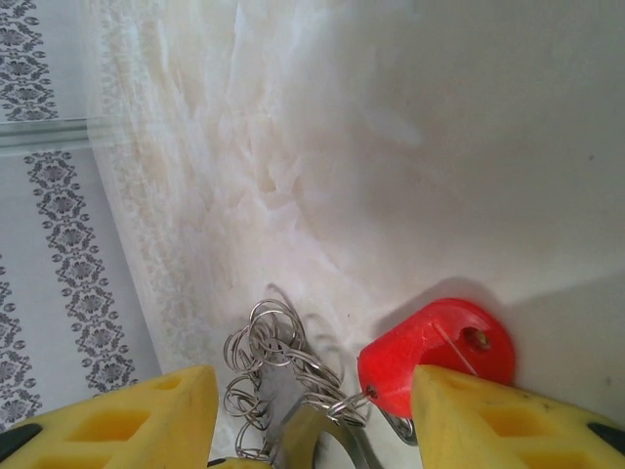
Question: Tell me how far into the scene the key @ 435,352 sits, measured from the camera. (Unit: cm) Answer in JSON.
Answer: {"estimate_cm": 8.7}

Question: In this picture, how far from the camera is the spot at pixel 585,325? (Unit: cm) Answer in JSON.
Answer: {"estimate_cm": 6.4}

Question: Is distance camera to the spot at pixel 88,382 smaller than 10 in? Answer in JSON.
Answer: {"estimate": false}

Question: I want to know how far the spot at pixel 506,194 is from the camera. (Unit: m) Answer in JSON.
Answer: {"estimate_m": 0.070}

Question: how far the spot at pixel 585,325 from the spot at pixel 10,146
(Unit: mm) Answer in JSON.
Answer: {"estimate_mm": 815}

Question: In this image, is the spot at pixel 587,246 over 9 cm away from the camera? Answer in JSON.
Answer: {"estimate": false}

